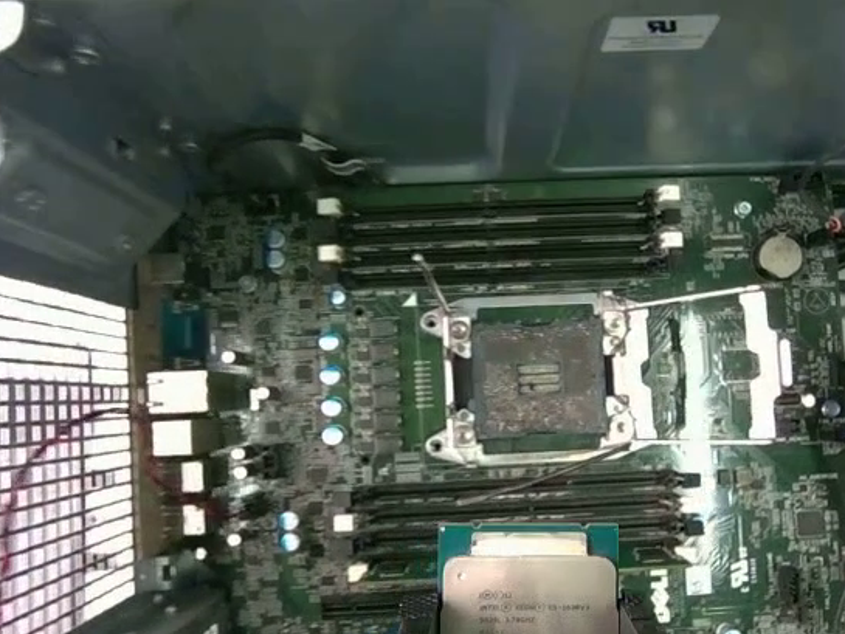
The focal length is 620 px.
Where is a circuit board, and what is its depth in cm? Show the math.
Location: (455, 343)
Endpoints: (277, 446), (843, 428)
Apparent span = sqrt((843 - 277)^2 + (446 - 428)^2) = 566 px
Real span: about 25.6 cm
Depth = focal length * real span / apparent span = 620 * 25.6 / 566 = 28.0 cm
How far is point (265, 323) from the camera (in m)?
0.276
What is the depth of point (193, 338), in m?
0.270
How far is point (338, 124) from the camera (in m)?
0.226
